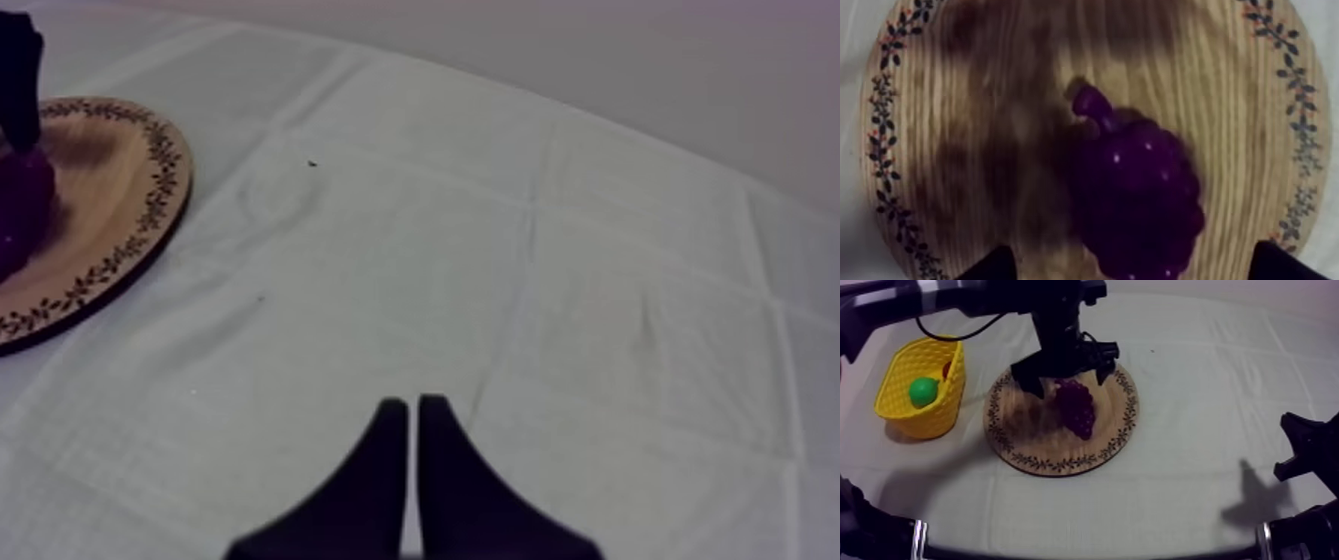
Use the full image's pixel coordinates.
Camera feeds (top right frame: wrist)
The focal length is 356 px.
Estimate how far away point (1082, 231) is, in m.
0.21
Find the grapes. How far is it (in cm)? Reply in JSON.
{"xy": [1135, 202], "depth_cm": 19.2}
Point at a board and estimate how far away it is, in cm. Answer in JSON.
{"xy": [984, 117], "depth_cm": 21.4}
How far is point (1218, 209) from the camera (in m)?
0.23
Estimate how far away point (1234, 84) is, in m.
0.22
